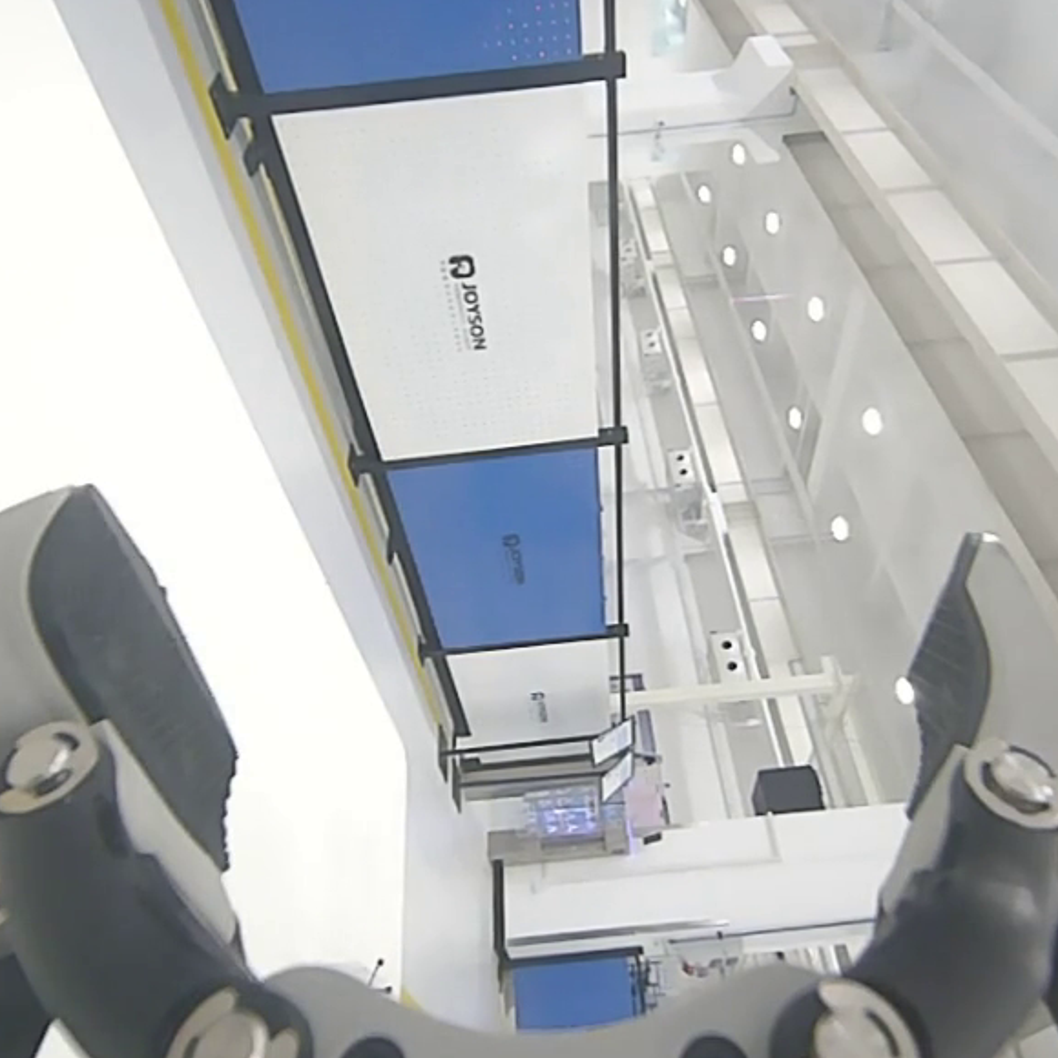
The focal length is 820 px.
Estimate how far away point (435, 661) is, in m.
3.73
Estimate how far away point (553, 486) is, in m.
3.04
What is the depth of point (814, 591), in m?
5.72
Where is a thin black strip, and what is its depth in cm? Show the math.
Pixel: (584, 70)
Endpoints: (233, 109), (625, 64)
Size in the image = sqrt((625 - 233)^2 + (109 - 64)^2) = 395 px
True size: about 105.3 cm
Distance from the camera = focal length * true size / size in the image = 820 * 105.3 / 395 = 218.6 cm
